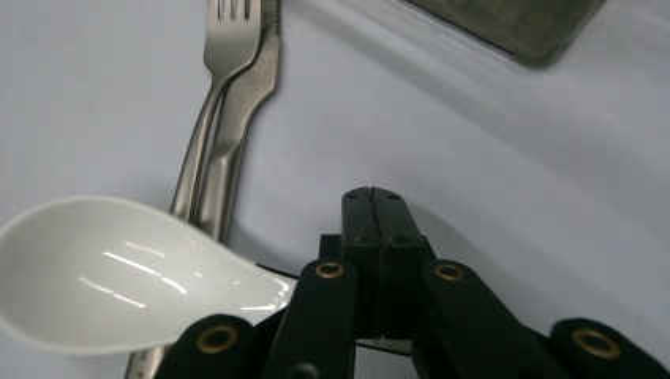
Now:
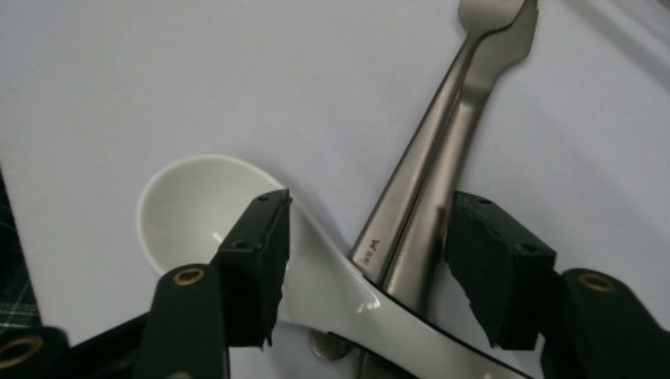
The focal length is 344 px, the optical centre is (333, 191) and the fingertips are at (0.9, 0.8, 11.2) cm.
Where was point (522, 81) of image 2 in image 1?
[280, 111]
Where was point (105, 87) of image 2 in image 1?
out of view
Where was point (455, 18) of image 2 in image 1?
[207, 66]
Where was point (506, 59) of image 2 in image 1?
[259, 95]
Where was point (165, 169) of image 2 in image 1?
out of view
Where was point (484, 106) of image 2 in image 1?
[242, 152]
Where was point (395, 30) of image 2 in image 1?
[152, 97]
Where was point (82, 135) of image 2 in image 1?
out of view
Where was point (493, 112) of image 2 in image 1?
[254, 154]
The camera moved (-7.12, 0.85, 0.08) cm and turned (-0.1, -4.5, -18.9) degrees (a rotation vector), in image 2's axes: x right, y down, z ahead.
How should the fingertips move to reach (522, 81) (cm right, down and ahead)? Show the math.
Match in image 1: (280, 111)
Lens distortion: small
Corrected for the turn = (280, 111) rotated by (0.1, 4.5, 18.9) degrees = (335, 102)
Parallax in x = 335 − 522 = -187 px
Pixels from centre = 335 − 333 = 2 px
Depth = (focal length × move right − pixels from centre × move ahead) / parallax = (344 × (-7.12) − 2 × 0.08) / (-187) = (-2449.28 − 0.16) / (-187) = -2449.44 / (-187) = 13.1 cm
Right of the camera = (x − centre x) × depth / focal length = (522 − 333) × 13.1 / 344 = 7.2 cm
Down from the camera = (y − centre y) × depth / focal length = (81 − 191) × 13.1 / 344 = -4.2 cm
From the fingertips = (right, down, depth) − fingertips = (7.2, -4.2, 13.1) − (0.9, 0.8, 11.2) = (6.3, -5.0, 1.9) cm
Between the fingers? no
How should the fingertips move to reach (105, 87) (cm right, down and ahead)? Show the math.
Match in image 1: out of view, so can't triangulate
Estimated depth ≈ 14.2 cm
Right of the camera = (x − centre x) × depth / focal length = (105 − 333) × 14.2 / 344 = -9.4 cm
Down from the camera = (y − centre y) × depth / focal length = (87 − 191) × 14.2 / 344 = -4.3 cm
From the fingertips = (right, down, depth) − fingertips = (-9.4, -4.3, 14.2) − (0.9, 0.8, 11.2) = (-10.3, -5.1, 3.0) cm
Between the fingers? no
